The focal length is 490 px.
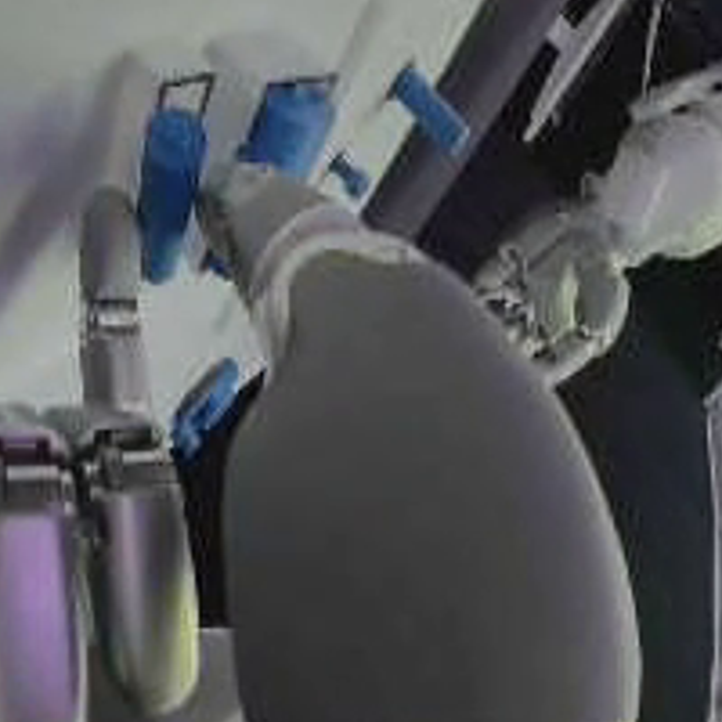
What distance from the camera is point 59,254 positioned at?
12.9 cm

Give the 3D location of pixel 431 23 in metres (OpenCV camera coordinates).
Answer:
(0.048, -0.149, 0.255)

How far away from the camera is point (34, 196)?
0.345ft

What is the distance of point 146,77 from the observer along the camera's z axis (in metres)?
0.114

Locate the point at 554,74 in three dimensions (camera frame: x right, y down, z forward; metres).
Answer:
(0.697, -0.751, 1.544)

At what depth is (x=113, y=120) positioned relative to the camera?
0.374ft

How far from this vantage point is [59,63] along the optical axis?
3.44 inches

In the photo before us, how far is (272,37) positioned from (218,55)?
0.125 feet

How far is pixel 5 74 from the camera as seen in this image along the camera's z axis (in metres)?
0.077

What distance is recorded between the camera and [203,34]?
0.122m

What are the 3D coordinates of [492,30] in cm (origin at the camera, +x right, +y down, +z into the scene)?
(12.5, -22.1, 38.8)

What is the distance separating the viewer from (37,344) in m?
0.146

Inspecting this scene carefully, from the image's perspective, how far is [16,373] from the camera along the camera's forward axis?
0.145m
